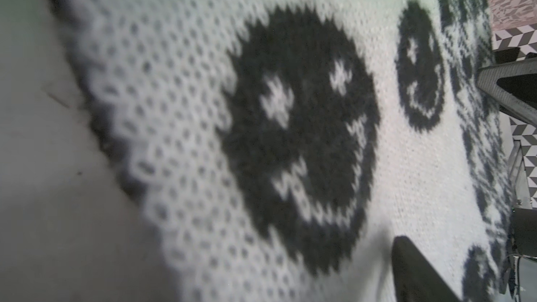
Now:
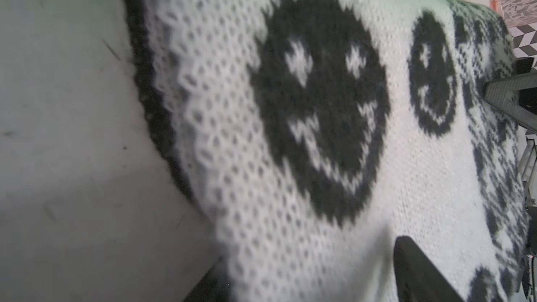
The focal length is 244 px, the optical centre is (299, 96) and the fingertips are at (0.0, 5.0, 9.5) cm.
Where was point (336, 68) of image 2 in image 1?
[320, 92]
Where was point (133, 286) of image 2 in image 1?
out of view
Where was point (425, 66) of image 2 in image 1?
[413, 62]
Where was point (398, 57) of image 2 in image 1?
[385, 60]
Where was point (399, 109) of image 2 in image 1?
[389, 115]
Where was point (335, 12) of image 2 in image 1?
[314, 27]
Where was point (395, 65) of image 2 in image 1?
[382, 69]
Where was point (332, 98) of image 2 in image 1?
[318, 129]
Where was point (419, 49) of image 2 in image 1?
[406, 46]
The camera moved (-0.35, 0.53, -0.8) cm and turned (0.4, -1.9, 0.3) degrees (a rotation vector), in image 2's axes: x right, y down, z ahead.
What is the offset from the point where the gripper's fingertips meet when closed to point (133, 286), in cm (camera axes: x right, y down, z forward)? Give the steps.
Same point in image 1: out of view, so can't triangulate
Estimated depth: about 7.6 cm
Right of the camera: about -5.2 cm
Down from the camera: about 5.5 cm
From the fingertips = (right, down, depth) - fingertips = (-5.2, 5.5, 7.6) - (0.0, 5.0, 9.5) = (-5.2, 0.5, -1.9) cm
Between the fingers? no
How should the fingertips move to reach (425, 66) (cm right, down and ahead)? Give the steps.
Same point in image 1: (413, 62)
Lens distortion: small
Corrected for the turn = (413, 62) rotated by (-0.4, 1.9, -0.3) degrees = (423, 63)
Parallax in y = 63 - 66 = -3 px, too small to triangulate
Estimated depth: about 13.1 cm
Right of the camera = (x - centre x) * depth / focal length = (425 - 299) * 13.1 / 244 = 6.8 cm
Down from the camera = (y - centre y) * depth / focal length = (66 - 96) * 13.1 / 244 = -1.6 cm
From the fingertips = (right, down, depth) - fingertips = (6.8, -1.6, 13.1) - (0.0, 5.0, 9.5) = (6.8, -6.6, 3.6) cm
Between the fingers? no
